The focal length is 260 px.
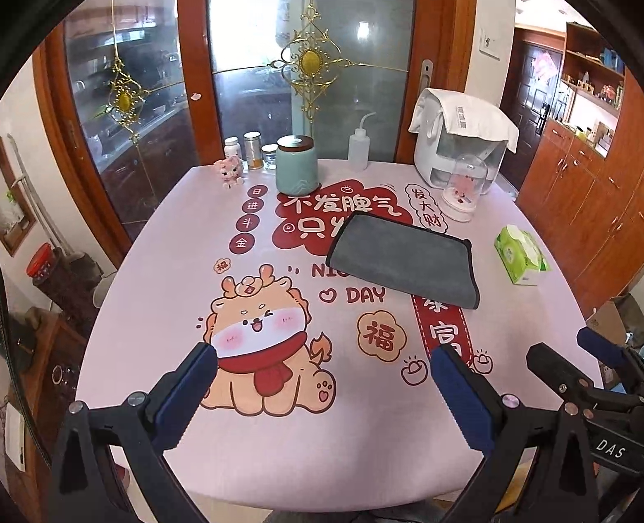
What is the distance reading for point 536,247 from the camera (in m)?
0.446

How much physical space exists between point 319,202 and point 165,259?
392 mm

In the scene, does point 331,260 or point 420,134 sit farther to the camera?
point 420,134

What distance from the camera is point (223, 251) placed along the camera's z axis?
0.506m

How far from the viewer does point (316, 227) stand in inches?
22.07

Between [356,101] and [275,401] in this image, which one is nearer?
[275,401]

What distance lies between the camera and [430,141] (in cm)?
60.6

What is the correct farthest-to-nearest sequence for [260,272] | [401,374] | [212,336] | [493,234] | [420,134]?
[420,134] > [493,234] > [260,272] > [212,336] > [401,374]

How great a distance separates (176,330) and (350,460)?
0.347m

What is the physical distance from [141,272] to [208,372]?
1.666 feet

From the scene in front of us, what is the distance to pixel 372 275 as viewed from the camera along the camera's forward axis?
0.447 meters

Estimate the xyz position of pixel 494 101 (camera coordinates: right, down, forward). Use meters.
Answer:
(0.589, -0.561, 0.593)

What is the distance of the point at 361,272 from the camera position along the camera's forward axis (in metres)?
0.451

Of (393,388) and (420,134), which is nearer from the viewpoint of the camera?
(393,388)

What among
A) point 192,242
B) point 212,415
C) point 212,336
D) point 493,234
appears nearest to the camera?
point 212,415

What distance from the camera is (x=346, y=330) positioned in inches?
15.49

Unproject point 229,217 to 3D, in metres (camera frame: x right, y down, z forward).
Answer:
(-0.223, -0.107, 0.582)

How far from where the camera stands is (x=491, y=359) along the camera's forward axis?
34.9 cm

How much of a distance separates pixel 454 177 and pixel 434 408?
0.530 m

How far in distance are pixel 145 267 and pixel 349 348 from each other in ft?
1.531

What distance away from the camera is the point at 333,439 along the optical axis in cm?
27.9

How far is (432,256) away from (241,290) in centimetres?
38.3

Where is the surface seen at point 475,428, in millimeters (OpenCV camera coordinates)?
(54, 58, 63)
